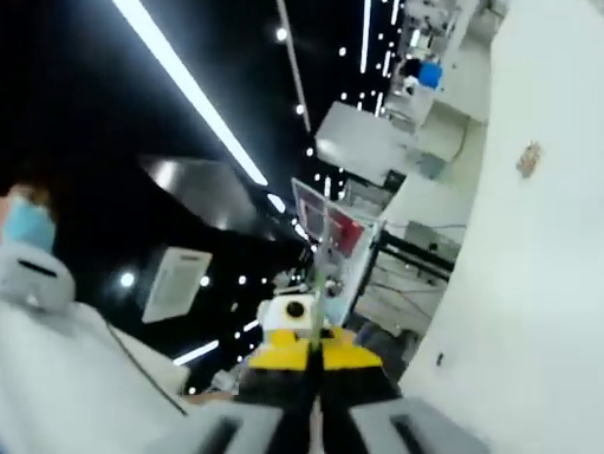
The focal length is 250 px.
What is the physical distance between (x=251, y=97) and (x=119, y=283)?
108.57 inches

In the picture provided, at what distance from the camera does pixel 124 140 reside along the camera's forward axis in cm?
169.6

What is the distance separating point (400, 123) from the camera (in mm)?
3519

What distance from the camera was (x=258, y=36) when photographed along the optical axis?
2289 mm

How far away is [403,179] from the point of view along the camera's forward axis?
14.113 ft

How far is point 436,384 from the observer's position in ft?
0.917

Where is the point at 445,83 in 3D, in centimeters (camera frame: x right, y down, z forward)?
(151.9, -157.5, 201.8)

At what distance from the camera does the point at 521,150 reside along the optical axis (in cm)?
29.5

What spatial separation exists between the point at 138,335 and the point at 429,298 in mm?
3527

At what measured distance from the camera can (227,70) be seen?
2.286 metres

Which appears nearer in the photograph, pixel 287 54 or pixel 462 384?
pixel 462 384

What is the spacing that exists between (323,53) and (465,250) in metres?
4.414

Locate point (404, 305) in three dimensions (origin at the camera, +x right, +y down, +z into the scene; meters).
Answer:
(0.800, 0.616, 1.751)

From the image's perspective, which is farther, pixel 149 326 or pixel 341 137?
pixel 341 137

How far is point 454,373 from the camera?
0.257 m

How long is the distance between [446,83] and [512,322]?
2.778 meters

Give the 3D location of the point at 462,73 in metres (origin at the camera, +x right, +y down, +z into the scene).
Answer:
(1.584, -1.563, 1.740)

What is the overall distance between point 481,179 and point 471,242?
0.564 feet

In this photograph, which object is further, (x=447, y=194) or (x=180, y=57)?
(x=447, y=194)

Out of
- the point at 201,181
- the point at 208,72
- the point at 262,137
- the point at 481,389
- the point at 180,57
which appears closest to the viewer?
the point at 481,389

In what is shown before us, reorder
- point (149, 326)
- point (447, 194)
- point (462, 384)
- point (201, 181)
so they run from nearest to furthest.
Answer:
point (462, 384) → point (201, 181) → point (447, 194) → point (149, 326)

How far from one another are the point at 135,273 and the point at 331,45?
468.7 centimetres

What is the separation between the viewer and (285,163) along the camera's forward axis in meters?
4.537
